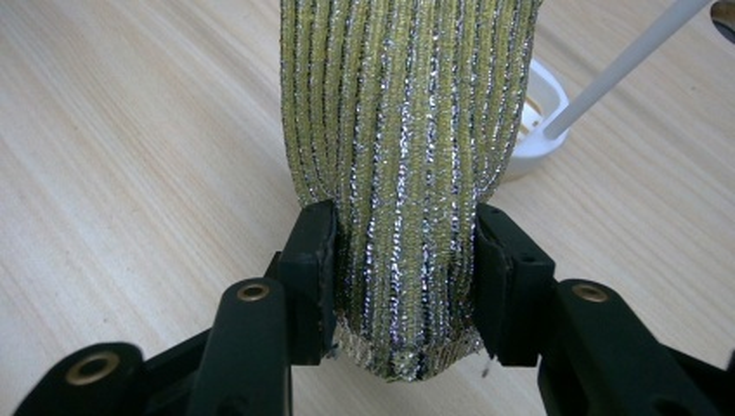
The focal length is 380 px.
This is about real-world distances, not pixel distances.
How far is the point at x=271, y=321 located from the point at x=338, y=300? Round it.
3 cm
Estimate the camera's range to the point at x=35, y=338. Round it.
15 cm
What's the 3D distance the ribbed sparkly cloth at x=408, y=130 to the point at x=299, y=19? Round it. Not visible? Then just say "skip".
4 cm
